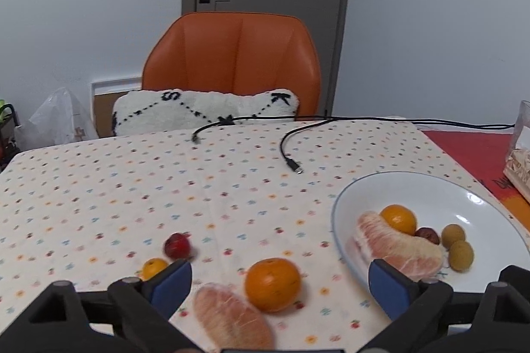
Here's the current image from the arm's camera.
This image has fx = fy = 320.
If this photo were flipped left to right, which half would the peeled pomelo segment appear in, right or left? left
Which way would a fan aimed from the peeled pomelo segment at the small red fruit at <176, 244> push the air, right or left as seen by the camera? left
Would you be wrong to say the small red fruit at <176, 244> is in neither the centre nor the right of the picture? no
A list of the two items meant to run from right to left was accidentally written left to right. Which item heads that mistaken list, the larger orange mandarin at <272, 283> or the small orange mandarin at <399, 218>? the larger orange mandarin
